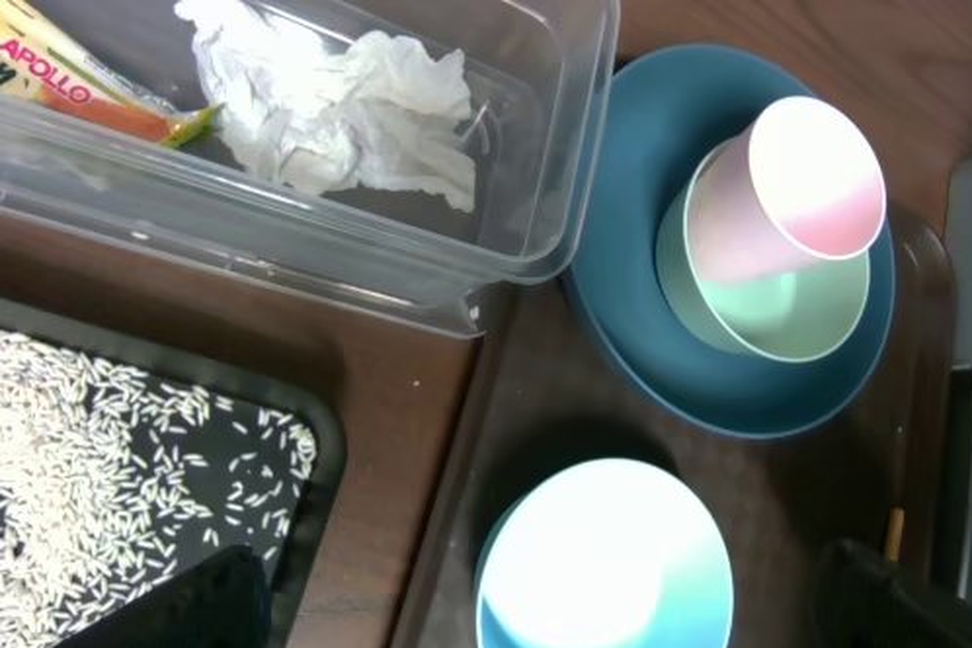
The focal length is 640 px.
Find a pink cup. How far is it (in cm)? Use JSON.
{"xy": [789, 203], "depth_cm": 30.9}
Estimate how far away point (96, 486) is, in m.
0.242
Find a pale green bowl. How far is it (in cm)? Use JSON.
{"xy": [785, 319], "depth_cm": 34.7}
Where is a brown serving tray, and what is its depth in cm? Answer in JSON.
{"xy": [801, 490], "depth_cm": 36.7}
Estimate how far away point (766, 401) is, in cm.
33.3
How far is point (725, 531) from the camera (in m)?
0.344
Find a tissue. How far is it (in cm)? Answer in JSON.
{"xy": [338, 120], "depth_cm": 26.6}
